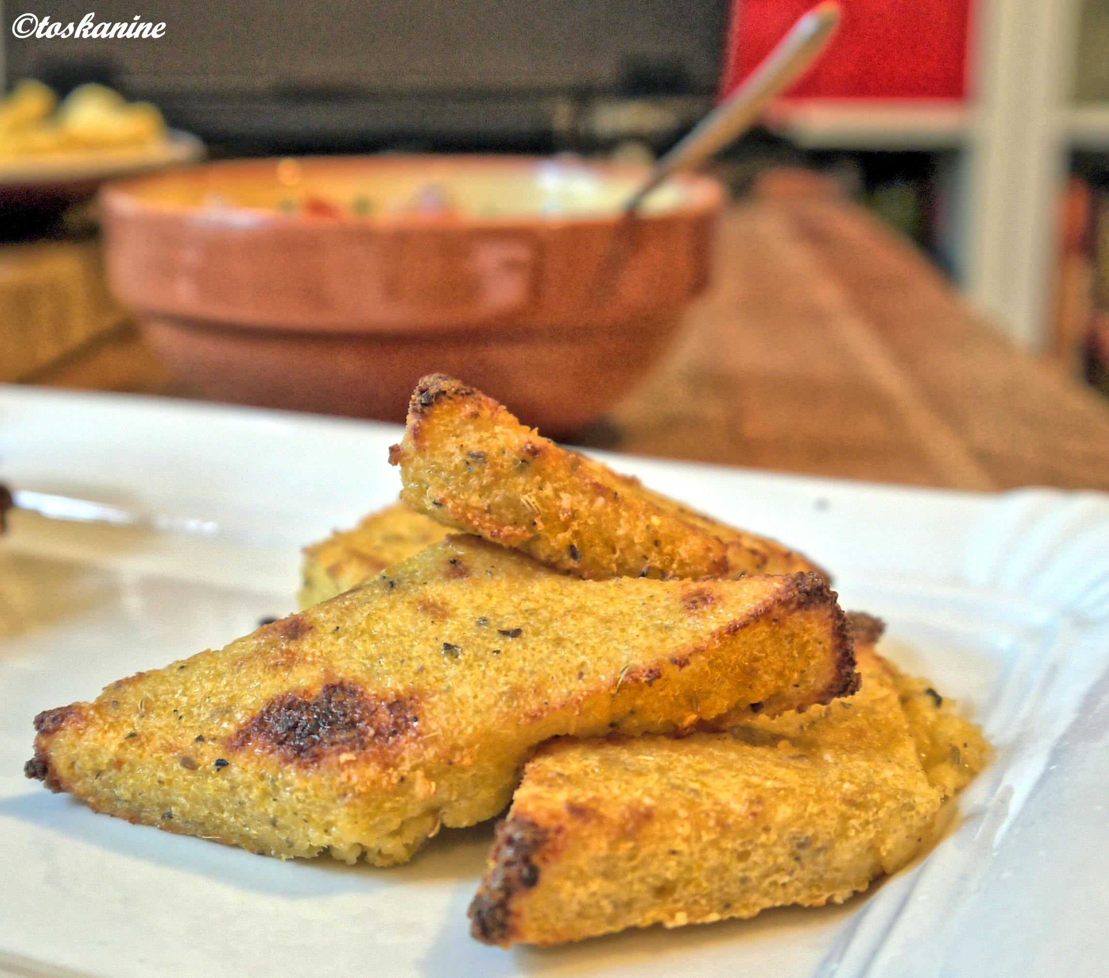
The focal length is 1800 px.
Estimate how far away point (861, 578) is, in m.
0.366
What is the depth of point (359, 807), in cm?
26.1
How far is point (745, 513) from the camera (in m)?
0.393
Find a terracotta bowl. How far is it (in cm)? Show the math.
Location: (407, 281)
Endpoints: (110, 272), (704, 281)
Size in the image = √((704 - 110)² + (281 - 272)²) = 594 px
True size ≈ 15.4 cm
Distance from the camera = focal length × true size / size in the image = 1800 × 15.4 / 594 = 46.7 cm
